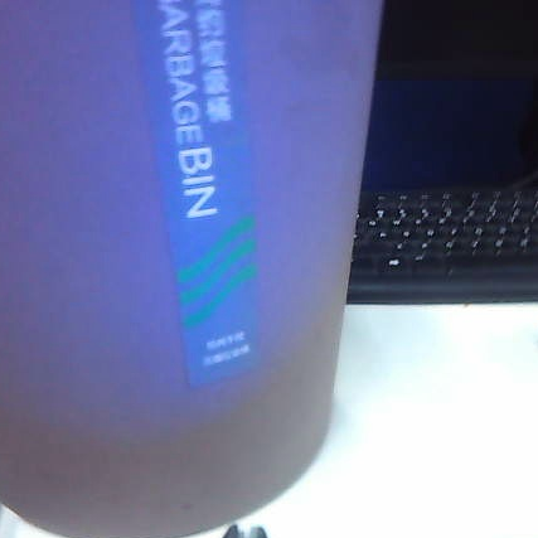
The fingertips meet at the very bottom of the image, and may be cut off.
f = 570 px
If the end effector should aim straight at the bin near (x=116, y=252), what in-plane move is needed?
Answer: left by 4.1 centimeters, up by 1.6 centimeters
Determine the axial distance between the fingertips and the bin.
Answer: ~7.7 centimeters
